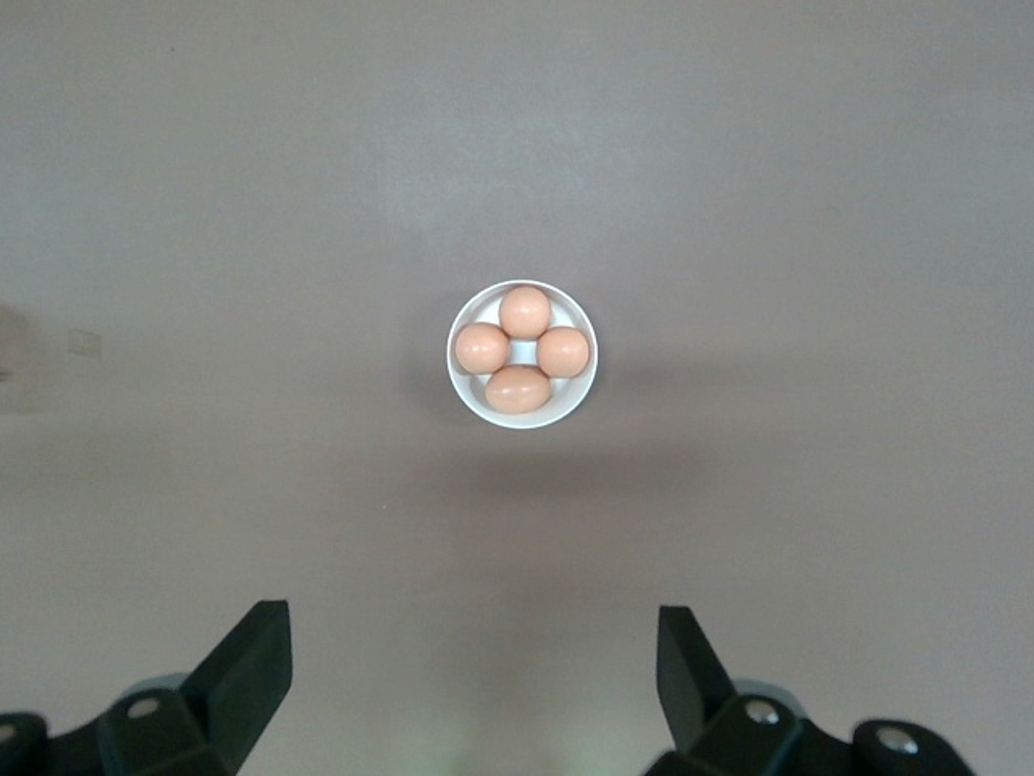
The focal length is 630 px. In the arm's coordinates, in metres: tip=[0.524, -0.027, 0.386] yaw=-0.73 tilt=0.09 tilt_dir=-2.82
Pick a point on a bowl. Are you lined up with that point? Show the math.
Bowl: at (521, 354)
Where the gripper would land: (521, 382)
Error right in the image ≈ 0.000 m
Error up in the image ≈ 0.018 m
Image right, in the arm's axes = (cos(yaw), sin(yaw)) = (cos(-0.73), sin(-0.73)) = (0.745, -0.667)
Image up, in the arm's axes = (-sin(yaw), cos(yaw)) = (0.667, 0.745)
Move = error right × image right + error up × image up = 0.000 × (0.745, -0.667) + 0.018 × (0.667, 0.745) = (0.012, 0.013) m
Goal = tip + move = (0.524, -0.027) + (0.012, 0.013) = (0.536, -0.014) m
Distance to move = √(0.012² + 0.013²) = 0.018 m
Lined up (within 0.02 m)? 0.018 < 0.02, so yes
